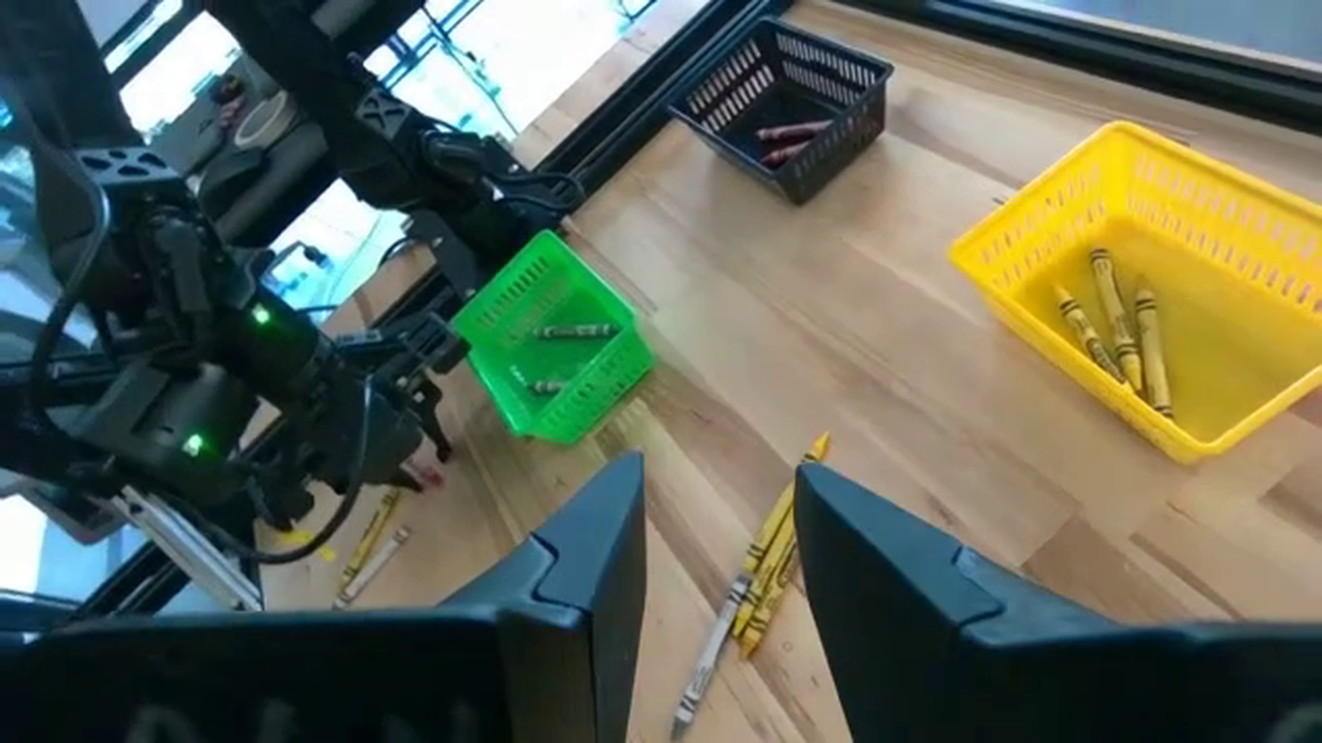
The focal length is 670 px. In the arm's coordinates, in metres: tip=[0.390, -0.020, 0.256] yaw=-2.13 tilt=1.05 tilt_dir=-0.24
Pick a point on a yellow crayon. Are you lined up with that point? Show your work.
Yellow crayon: pixel (1104, 269)
Where the gripper would land if lowered straight down: (984, 706)
Gap right in the picture ≈ 0.114 m
Gap up in the picture ≈ 0.202 m
Picture right, in the arm's axes = (cos(yaw), sin(yaw)) = (cos(-2.13), sin(-2.13)) = (-0.531, -0.848)
Picture up, in the arm's axes = (-sin(yaw), cos(yaw)) = (0.848, -0.531)
Move = gap right × picture right + gap up × picture up = 0.114 × (-0.531, -0.848) + 0.202 × (0.848, -0.531) = (0.111, -0.204) m
Target = tip + move = (0.390, -0.020) + (0.111, -0.204) = (0.501, -0.224) m
Distance to move = √(0.111² + (-0.204)²) = 0.232 m
Lined up (within 0.02 m)? 0.232 ≥ 0.02, so no
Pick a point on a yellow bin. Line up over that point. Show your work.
Yellow bin: pixel (1205, 230)
Where the gripper would land if lowered straight down: (984, 706)
Gap right in the picture ≈ 0.158 m
Gap up in the picture ≈ 0.199 m
Picture right, in the arm's axes = (cos(yaw), sin(yaw)) = (cos(-2.13), sin(-2.13)) = (-0.531, -0.848)
Picture up, in the arm's axes = (-sin(yaw), cos(yaw)) = (0.848, -0.531)
Move = gap right × picture right + gap up × picture up = 0.158 × (-0.531, -0.848) + 0.199 × (0.848, -0.531) = (0.085, -0.240) m
Target = tip + move = (0.390, -0.020) + (0.085, -0.240) = (0.475, -0.260) m
Distance to move = √(0.085² + (-0.240)²) = 0.255 m
Lined up before moving (within 0.02 m)? 0.255 ≥ 0.02, so no
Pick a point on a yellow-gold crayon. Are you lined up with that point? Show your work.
Yellow-gold crayon: pixel (1145, 302)
Where the gripper would land if lowered straight down: (984, 706)
Gap right in the picture ≈ 0.124 m
Gap up in the picture ≈ 0.177 m
Picture right, in the arm's axes = (cos(yaw), sin(yaw)) = (cos(-2.13), sin(-2.13)) = (-0.531, -0.848)
Picture up, in the arm's axes = (-sin(yaw), cos(yaw)) = (0.848, -0.531)
Move = gap right × picture right + gap up × picture up = 0.124 × (-0.531, -0.848) + 0.177 × (0.848, -0.531) = (0.084, -0.199) m
Target = tip + move = (0.390, -0.020) + (0.084, -0.199) = (0.474, -0.219) m
Distance to move = √(0.084² + (-0.199)²) = 0.216 m
Lined up (within 0.02 m)? 0.216 ≥ 0.02, so no
